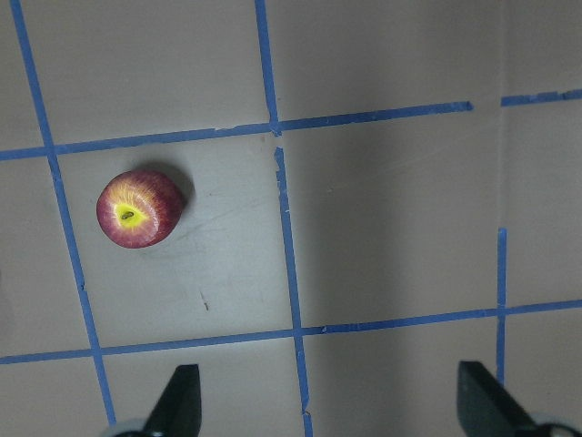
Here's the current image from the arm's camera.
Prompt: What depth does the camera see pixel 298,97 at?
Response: 43.4 centimetres

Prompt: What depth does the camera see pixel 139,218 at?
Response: 41.1 centimetres

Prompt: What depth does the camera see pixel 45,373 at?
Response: 50.7 centimetres

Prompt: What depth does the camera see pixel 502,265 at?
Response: 48.2 centimetres

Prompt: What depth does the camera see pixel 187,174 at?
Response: 45.3 centimetres

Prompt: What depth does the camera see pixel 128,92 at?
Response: 43.1 centimetres

